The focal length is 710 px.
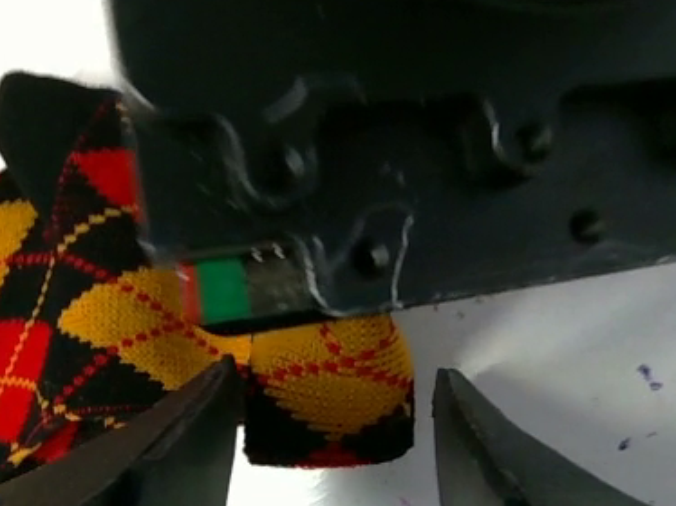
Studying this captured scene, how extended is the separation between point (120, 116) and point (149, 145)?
136mm

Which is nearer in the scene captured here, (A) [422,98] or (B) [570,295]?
(A) [422,98]

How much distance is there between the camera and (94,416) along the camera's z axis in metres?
0.162

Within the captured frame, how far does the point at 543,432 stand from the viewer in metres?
0.158

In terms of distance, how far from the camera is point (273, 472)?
0.577 feet

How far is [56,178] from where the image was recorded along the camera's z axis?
180 mm

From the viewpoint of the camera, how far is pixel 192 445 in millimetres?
108

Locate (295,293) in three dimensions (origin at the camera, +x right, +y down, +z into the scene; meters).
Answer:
(-0.004, 0.004, 0.061)

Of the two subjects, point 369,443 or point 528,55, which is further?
point 369,443

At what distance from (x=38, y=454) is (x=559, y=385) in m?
0.134

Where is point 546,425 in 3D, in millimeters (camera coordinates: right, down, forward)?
(48, 39, 158)

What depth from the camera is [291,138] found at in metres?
0.052

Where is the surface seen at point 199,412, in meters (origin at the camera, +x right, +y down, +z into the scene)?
(-0.022, 0.025, 0.112)

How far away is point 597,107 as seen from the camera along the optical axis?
0.206 feet

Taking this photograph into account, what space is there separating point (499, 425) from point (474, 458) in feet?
0.042

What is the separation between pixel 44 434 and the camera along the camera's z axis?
182 millimetres

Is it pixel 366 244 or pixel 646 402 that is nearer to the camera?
pixel 366 244

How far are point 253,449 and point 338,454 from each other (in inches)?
0.66

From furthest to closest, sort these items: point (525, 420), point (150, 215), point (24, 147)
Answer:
point (24, 147)
point (525, 420)
point (150, 215)

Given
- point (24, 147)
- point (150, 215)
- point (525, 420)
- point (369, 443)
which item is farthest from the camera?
point (24, 147)

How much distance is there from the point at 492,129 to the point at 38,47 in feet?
0.662

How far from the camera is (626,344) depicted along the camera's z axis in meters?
0.156
